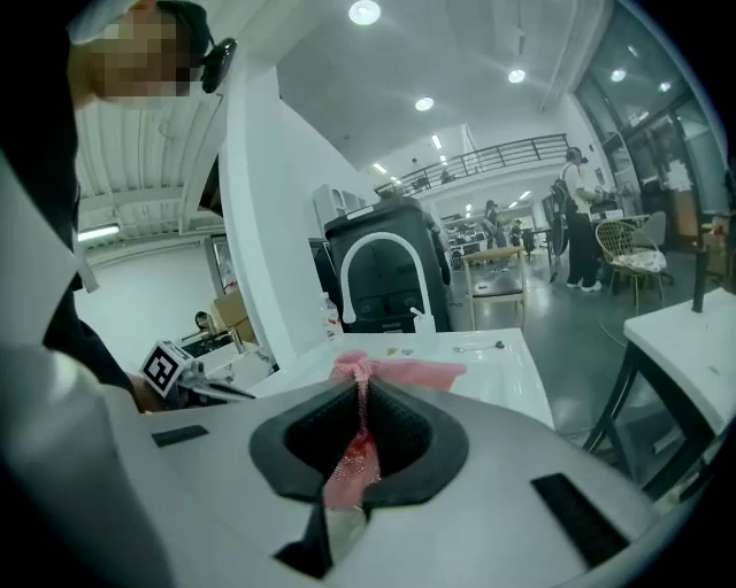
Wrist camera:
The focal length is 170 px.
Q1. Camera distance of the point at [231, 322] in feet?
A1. 4.4

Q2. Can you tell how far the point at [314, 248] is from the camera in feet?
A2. 4.0

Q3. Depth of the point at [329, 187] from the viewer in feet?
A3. 6.7

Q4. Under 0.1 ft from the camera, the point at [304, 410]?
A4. no

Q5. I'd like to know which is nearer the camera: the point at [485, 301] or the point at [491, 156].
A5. point at [485, 301]

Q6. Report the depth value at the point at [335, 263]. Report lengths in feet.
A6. 3.2

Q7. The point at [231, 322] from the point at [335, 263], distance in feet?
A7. 3.9

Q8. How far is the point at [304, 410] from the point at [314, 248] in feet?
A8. 4.1

